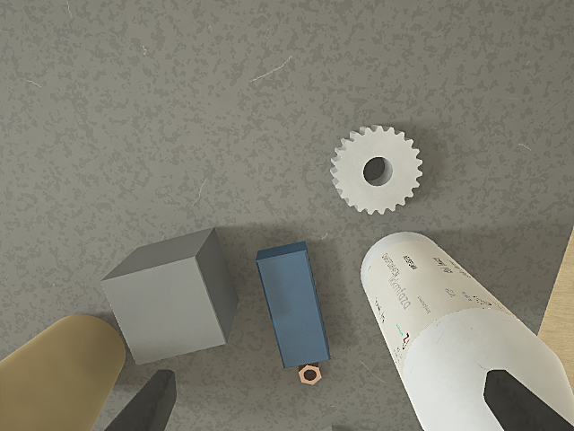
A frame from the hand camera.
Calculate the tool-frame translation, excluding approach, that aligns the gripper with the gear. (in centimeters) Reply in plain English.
4.2 cm to the right and 3.4 cm up, then it's aligned.
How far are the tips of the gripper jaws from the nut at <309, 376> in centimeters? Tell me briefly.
The nut at <309, 376> is 15.6 cm away.
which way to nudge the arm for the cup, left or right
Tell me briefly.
The answer is left.
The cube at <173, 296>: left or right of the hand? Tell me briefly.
Left.
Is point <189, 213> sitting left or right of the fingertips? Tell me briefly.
Left!
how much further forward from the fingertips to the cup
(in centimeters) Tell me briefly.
About 7.1 cm.
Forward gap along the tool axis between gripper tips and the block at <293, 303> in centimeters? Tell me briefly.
About 10.9 cm, forward only.
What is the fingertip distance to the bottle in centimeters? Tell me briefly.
Distance is 5.1 cm.
